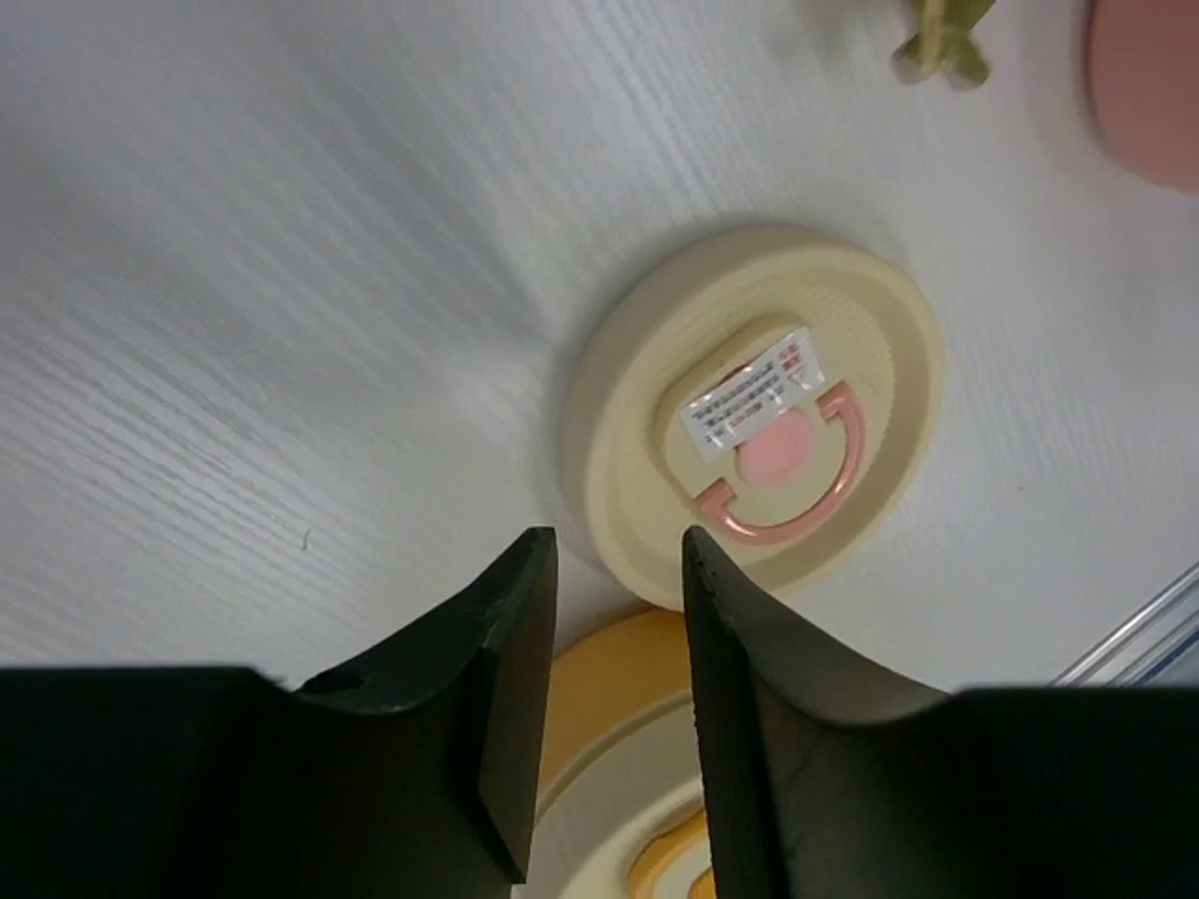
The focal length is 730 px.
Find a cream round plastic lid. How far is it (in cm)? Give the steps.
Location: (755, 394)
Edge pixels: (604, 556), (893, 268)
Apparent span = √((893 - 604)² + (556 - 268)²) = 408 px
Physical span ≈ 10.8 cm
Distance from the camera = focal length × physical span / apparent span = 730 × 10.8 / 408 = 19.3 cm
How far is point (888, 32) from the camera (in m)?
0.177
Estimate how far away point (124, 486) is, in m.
0.162
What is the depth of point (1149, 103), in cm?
19.1
